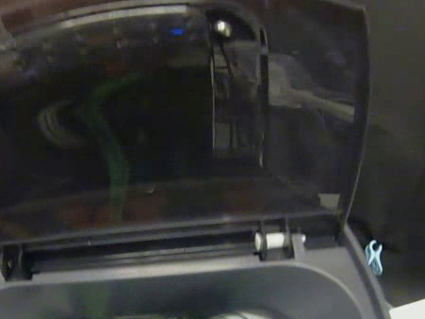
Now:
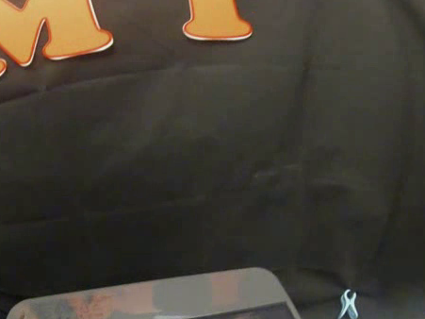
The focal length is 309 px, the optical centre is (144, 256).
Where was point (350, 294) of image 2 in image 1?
[375, 246]
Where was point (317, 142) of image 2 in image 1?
[352, 76]
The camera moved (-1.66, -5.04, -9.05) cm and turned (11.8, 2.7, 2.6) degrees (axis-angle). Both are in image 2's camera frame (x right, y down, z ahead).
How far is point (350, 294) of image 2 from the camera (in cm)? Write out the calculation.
Same point in image 1: (375, 246)
Lens distortion: too large to triangulate
Depth: about 103.4 cm
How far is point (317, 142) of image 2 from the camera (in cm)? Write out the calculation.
Same point in image 1: (352, 76)
Lens distortion: too large to triangulate
Depth: about 67.9 cm
